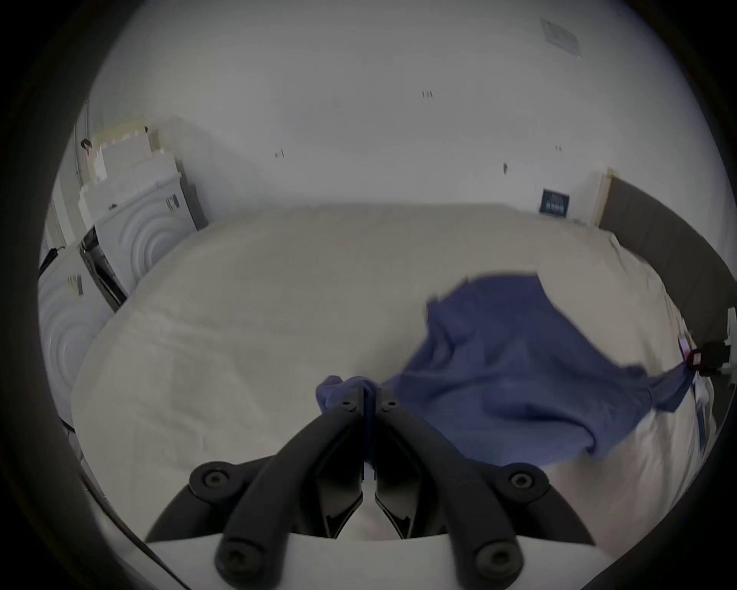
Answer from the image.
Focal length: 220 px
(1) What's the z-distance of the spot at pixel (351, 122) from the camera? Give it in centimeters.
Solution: That's 68.8 cm.
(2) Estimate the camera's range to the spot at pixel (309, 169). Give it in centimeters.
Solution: I'd say 83.8 cm.
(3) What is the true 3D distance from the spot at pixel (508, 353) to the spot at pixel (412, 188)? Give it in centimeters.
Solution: Straight line: 79.8 cm.
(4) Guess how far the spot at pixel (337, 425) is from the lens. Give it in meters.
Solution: It's 0.075 m away.
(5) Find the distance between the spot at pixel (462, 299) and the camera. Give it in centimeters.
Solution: It's 34.0 cm away.
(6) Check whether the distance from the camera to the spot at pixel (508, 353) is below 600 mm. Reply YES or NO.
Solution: YES.
